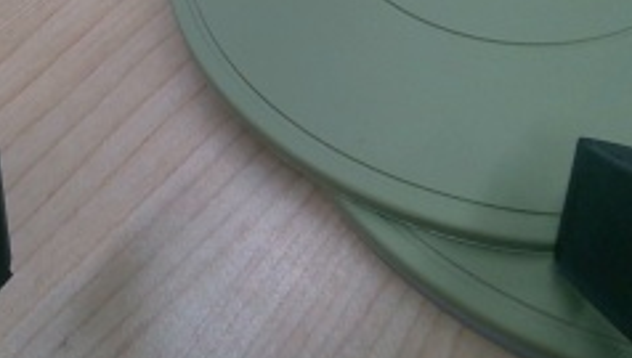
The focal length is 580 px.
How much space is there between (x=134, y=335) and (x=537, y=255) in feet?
0.24

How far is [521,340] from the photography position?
4.23 inches

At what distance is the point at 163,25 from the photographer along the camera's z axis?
139 mm

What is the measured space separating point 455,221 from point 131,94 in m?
0.08

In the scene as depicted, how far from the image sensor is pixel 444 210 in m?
0.11

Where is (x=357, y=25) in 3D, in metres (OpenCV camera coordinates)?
(0.008, -0.029, 0.110)

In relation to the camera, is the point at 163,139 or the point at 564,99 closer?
the point at 564,99

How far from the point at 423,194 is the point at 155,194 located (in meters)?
0.06

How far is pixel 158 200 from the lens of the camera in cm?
12.1

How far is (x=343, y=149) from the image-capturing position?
0.330ft

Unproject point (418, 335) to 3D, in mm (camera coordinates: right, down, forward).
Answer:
(18, 28, 113)

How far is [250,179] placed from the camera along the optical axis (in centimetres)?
12.4

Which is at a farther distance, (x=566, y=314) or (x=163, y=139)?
(x=163, y=139)

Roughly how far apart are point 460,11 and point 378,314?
0.06 m

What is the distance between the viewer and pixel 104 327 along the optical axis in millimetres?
111

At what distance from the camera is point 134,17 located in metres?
0.14

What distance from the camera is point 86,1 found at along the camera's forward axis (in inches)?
5.56

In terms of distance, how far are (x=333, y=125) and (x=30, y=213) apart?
0.228 ft

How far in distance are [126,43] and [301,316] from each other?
0.254ft

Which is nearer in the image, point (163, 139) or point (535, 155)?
point (535, 155)

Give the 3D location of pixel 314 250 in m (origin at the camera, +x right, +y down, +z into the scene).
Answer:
(-0.001, 0.014, 0.118)
